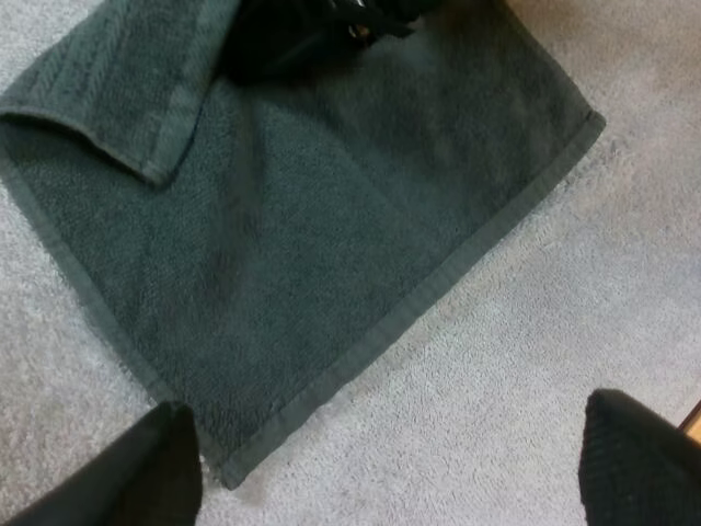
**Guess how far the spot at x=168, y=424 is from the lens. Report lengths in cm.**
Roughly 7.8 cm.

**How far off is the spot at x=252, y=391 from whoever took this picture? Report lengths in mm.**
Roughly 284 mm.

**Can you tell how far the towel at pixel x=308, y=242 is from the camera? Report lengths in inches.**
Roughly 12.2 in.

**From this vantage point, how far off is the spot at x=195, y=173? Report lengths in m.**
Roughly 0.296 m.

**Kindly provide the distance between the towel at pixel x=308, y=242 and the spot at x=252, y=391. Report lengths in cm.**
Roughly 7.3 cm.

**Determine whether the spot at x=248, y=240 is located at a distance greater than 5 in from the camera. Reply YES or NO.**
YES.

